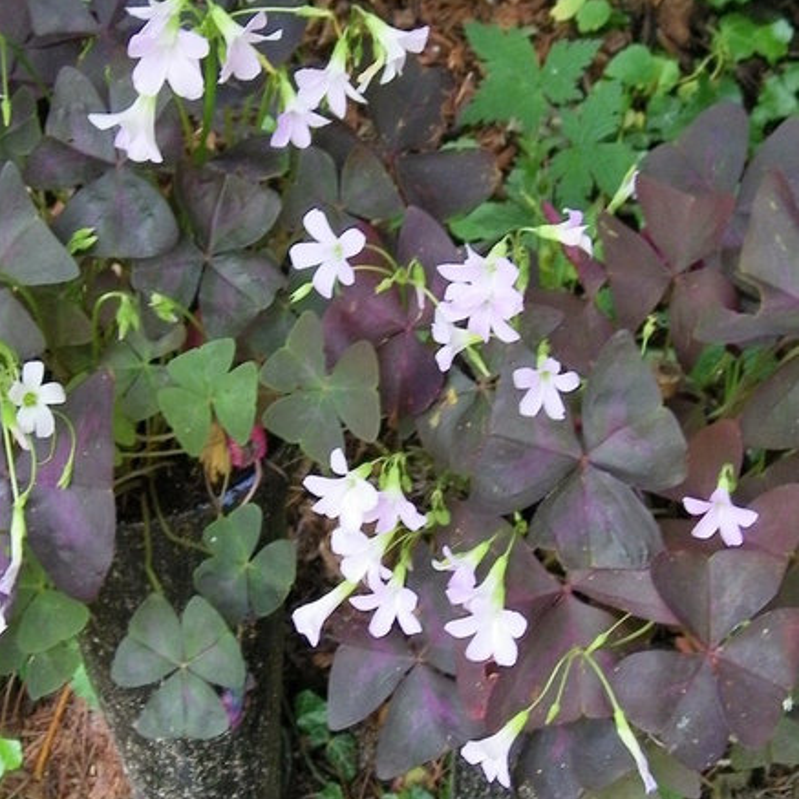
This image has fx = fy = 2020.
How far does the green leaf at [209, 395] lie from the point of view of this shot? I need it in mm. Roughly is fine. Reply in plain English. The green leaf at [209, 395] sits about 807 mm away.
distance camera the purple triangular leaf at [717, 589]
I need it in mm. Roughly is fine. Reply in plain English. I'd say 770 mm.
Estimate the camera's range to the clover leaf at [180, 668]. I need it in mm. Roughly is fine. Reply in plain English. Maybe 868 mm.
